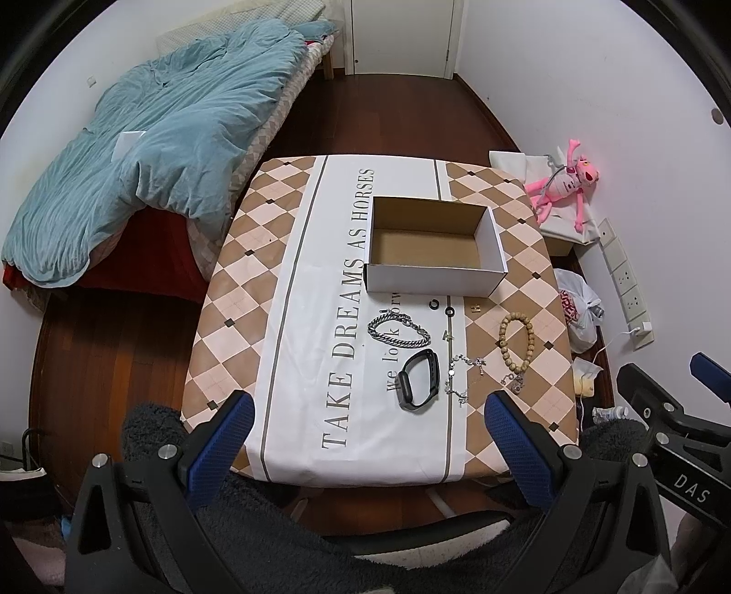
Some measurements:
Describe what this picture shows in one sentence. A bedroom is seen from above a table with a checkered pattern that holds an open box and several pieces of jewelry, with a bed and a pink stuffed toy nearby and two gripper devices in the foreground.
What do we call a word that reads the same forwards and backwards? It is called a palindrome.
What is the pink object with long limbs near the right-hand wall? It is a pink stuffed toy.
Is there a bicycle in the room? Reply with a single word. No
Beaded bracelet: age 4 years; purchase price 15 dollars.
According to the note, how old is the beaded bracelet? The beaded bracelet is 4 years old.
For this image, determine the depth of the spot at (283, 320). Give it in centimetres. Approx. 37.3 cm
The surface at (403, 138) and the surface at (383, 314): which one is nearer to the camera? The surface at (383, 314)
